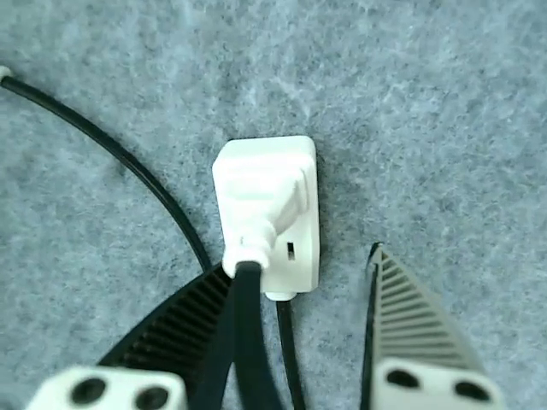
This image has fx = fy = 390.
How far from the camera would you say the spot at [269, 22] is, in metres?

0.108 m

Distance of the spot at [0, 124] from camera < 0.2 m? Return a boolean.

True

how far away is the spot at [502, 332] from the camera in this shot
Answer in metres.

0.154 m

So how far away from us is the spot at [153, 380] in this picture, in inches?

2.9 in

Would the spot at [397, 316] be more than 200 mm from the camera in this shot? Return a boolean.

False

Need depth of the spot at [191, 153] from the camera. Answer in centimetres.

12.4 cm

